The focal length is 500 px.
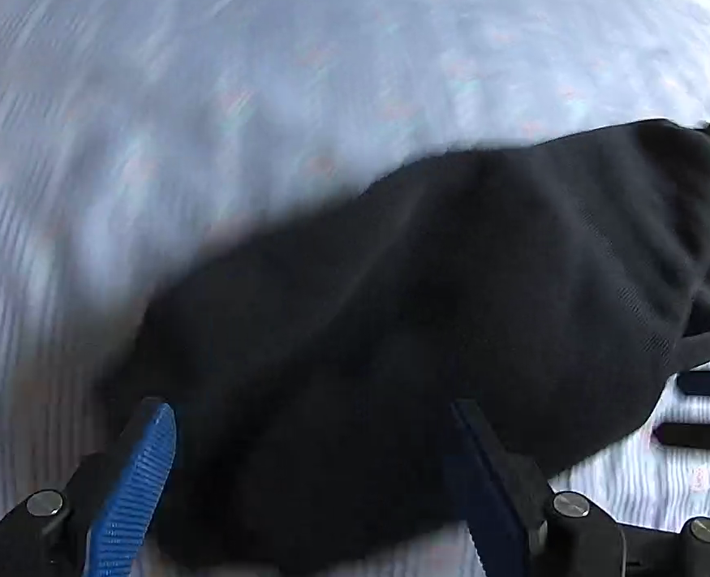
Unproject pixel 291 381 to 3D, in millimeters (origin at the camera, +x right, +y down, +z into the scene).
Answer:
(-24, 36, 188)

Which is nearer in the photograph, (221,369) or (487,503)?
(487,503)

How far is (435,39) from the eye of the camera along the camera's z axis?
32.1cm

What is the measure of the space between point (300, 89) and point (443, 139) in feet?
0.30

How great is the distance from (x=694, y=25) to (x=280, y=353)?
2.211 ft

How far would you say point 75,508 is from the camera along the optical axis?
6.9 centimetres

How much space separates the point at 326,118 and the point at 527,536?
25.5cm

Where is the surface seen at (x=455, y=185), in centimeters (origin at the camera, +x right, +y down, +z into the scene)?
(4.8, -4.8, 22.8)

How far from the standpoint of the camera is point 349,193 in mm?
266

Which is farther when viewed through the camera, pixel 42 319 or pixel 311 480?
pixel 42 319

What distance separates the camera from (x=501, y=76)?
12.78 inches

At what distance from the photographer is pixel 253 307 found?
0.635 feet

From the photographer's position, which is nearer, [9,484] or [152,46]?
[9,484]

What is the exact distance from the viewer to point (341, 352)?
19.6 cm

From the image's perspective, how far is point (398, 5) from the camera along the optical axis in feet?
1.07

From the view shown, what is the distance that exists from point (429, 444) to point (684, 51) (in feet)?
1.79

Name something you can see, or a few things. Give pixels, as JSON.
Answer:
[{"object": "pants", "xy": [436, 338]}]

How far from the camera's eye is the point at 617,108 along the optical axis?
35.1 cm
